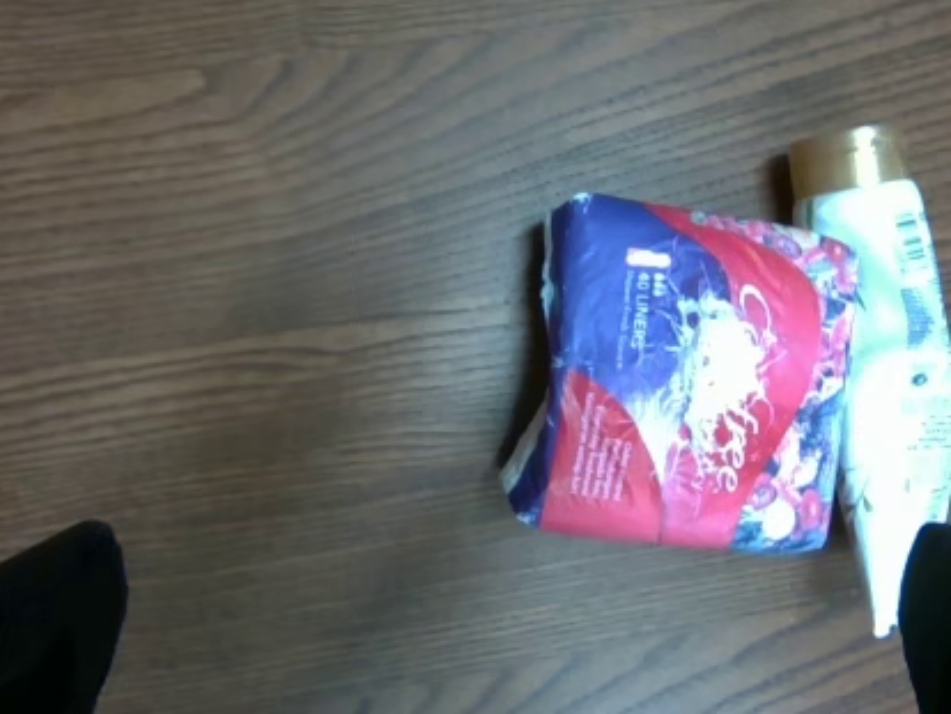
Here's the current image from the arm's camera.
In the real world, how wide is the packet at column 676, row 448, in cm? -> 11.5 cm
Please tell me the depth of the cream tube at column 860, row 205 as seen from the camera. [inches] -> 12.2 in
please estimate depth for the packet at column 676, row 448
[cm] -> 27.9 cm
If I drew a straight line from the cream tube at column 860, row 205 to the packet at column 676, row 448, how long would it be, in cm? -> 13.1 cm
